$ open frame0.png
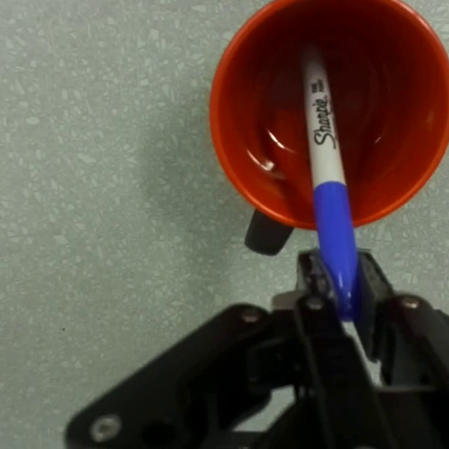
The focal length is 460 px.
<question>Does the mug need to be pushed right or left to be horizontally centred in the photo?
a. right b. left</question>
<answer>b</answer>
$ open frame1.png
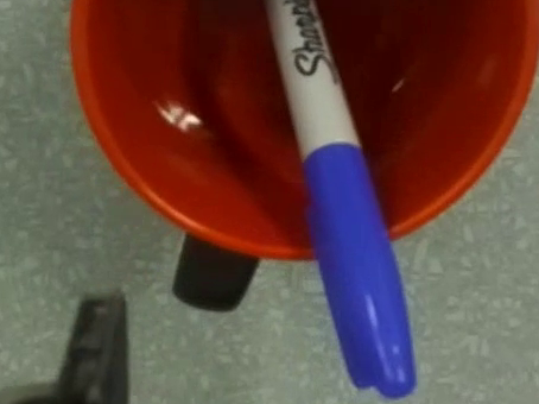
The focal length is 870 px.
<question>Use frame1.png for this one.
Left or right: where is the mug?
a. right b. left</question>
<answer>b</answer>
